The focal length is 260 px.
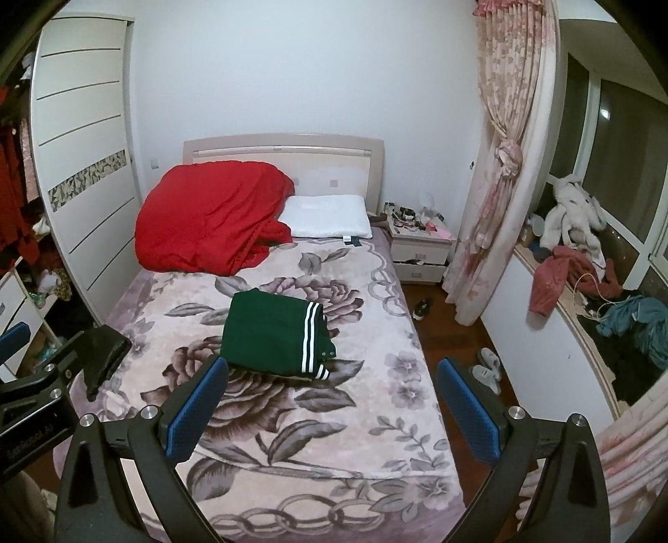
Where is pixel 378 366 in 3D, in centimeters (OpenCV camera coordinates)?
(16.7, 32.1, 96.9)

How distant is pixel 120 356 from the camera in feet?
2.60

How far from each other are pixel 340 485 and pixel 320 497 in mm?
72

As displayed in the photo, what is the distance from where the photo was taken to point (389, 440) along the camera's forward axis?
724mm

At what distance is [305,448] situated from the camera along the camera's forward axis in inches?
26.90

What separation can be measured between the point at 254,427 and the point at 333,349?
396 mm

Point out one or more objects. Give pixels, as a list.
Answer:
- cluttered windowsill (583, 285)

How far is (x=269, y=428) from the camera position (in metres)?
0.72

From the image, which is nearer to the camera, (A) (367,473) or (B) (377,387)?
(A) (367,473)

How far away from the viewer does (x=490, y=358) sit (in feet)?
5.08

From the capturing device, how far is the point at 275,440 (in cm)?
69.2

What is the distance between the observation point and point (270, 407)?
77.9cm

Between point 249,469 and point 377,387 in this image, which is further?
point 377,387

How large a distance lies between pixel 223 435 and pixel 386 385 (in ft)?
2.00

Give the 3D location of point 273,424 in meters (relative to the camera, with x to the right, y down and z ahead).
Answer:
(-0.206, 0.454, 0.734)

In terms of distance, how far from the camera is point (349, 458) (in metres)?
0.67

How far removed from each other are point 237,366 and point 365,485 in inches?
22.53
